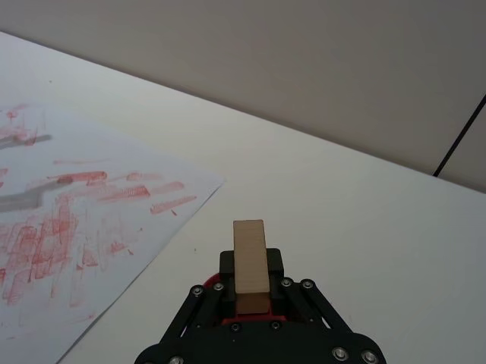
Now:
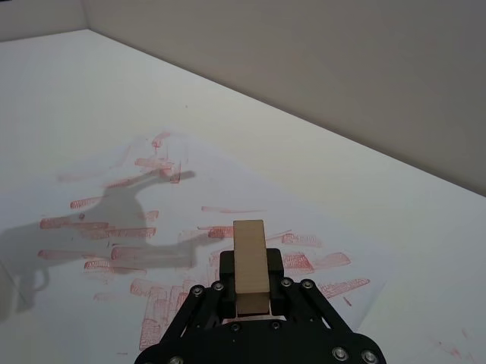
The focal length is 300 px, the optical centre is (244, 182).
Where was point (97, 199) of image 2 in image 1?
out of view
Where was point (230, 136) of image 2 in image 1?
[92, 103]
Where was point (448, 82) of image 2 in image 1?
[265, 40]
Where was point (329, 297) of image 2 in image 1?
[159, 212]
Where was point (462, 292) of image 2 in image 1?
[268, 196]
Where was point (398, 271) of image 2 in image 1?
[222, 189]
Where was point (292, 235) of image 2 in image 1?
[137, 174]
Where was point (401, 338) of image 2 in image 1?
[213, 231]
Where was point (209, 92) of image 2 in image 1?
[77, 68]
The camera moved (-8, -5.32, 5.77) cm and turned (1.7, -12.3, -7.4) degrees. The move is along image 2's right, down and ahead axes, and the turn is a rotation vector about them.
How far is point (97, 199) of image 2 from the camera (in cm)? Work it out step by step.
Match in image 1: out of view, so can't triangulate
Depth ≈ 26.8 cm
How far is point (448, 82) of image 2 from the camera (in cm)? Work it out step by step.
Match in image 1: (265, 40)
Lens distortion: small
With the camera's turn undone = (265, 40) rotated by (-1.7, 12.3, 7.4) degrees = (349, 53)
Disparity in x = 349 - 448 = -99 px
Pixels from centre = 349 - 244 = 105 px
Depth = (focal length · move right - pixels from centre · move ahead) / disparity = (300 · (-8) - 105 · 5.77) / (-99) = (-2400 - 605.85) / (-99) = -3005.85 / (-99) = 30.4 cm
